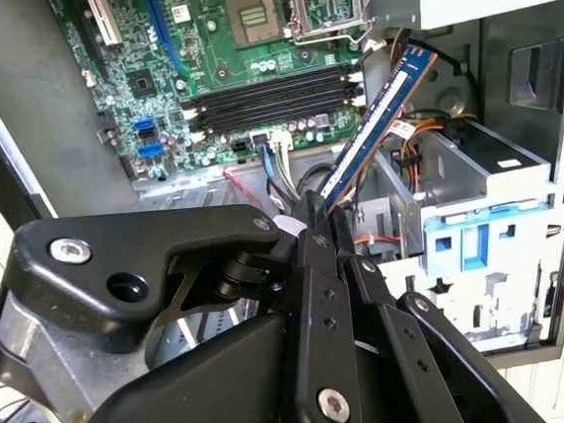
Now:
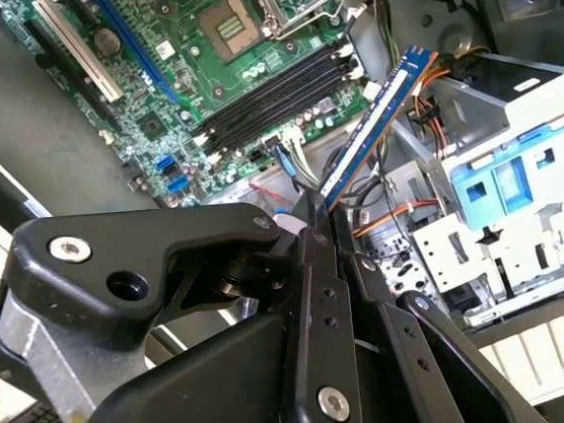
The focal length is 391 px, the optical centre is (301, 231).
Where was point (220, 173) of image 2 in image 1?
[197, 152]
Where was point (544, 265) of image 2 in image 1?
[476, 325]
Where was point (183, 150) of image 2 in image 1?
[167, 118]
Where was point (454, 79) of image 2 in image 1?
[444, 136]
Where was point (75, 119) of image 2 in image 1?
[59, 49]
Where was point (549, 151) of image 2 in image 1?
[512, 227]
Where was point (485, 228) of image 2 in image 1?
[439, 278]
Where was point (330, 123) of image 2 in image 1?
[320, 139]
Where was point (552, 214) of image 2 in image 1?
[497, 282]
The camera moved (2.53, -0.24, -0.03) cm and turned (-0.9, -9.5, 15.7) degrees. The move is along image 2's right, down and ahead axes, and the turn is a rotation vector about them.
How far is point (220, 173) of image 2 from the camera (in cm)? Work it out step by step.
Same point in image 1: (197, 152)
Lens distortion: small
Corrected for the turn = (197, 152) rotated by (0.9, 9.5, -15.7) degrees = (246, 170)
Disparity in x = 246 - 220 = 26 px
Pixels from centre = 246 - 301 = -55 px
Depth = (focal length · move right - pixels from centre · move ahead) / disparity = (391 · 2.53 - (-55) · (-0.03)) / 26 = (989.23 - 1.65) / 26 = 987.58 / 26 = 38.0 cm
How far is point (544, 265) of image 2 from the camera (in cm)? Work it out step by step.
Same point in image 1: (476, 325)
Lens distortion: small
Corrected for the turn = (476, 325) rotated by (0.9, 9.5, -15.7) degrees = (580, 263)
Disparity in x = 580 - 544 = 36 px
Pixels from centre = 580 - 301 = 279 px
Depth = (focal length · move right - pixels from centre · move ahead) / disparity = (391 · 2.53 - 279 · (-0.03)) / 36 = (989.23 - (-8.37)) / 36 = 997.6 / 36 = 27.7 cm
